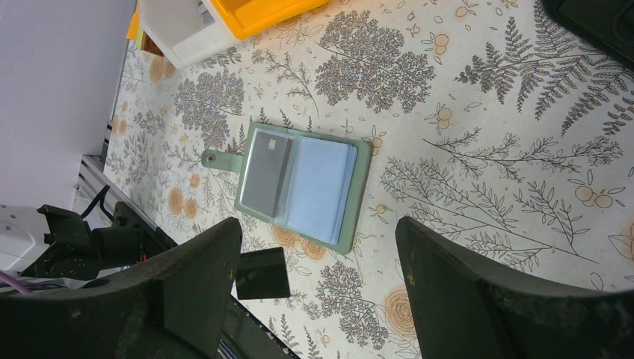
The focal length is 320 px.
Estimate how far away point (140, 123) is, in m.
0.544
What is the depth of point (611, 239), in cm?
19.5
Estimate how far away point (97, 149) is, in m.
0.702
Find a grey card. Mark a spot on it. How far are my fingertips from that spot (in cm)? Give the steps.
Where the fingertips would meet: at (318, 223), depth: about 14.9 cm
Grey card: at (271, 145), depth: about 34.9 cm
Forward = object depth - fingertip depth = 34.9 - 14.9 = 20.0 cm
Right of the fingertips: about -5.1 cm
Down from the fingertips: about -5.9 cm
Total distance = sqrt(forward^2 + right^2 + down^2) = sqrt(20.0^2 + (-5.1)^2 + (-5.9)^2) = 21.5 cm
